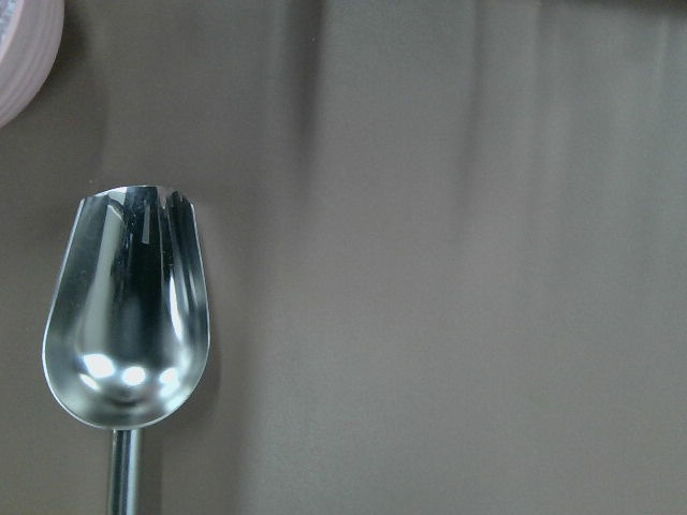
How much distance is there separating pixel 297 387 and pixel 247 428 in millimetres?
44

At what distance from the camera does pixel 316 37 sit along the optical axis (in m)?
0.325

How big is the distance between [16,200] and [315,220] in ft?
0.644

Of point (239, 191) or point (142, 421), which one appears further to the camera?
point (239, 191)

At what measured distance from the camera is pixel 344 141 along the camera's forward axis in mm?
329

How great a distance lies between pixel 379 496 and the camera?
344 mm

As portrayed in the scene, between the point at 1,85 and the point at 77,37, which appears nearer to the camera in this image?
the point at 1,85

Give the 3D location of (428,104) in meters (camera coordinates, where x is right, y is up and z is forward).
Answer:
(0.056, 0.101, 0.330)

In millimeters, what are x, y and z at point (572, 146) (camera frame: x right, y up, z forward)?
(153, 74, 333)

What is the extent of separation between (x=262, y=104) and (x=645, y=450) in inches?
14.02

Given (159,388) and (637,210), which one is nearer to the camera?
(159,388)

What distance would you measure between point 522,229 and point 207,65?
23.5cm

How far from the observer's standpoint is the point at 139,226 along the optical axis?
12.28 inches

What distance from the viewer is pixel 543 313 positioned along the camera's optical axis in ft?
1.115

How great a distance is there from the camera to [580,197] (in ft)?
1.101

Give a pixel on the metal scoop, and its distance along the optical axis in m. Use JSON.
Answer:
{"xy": [123, 321], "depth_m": 0.303}

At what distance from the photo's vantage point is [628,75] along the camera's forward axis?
0.331m

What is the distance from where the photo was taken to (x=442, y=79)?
0.329m
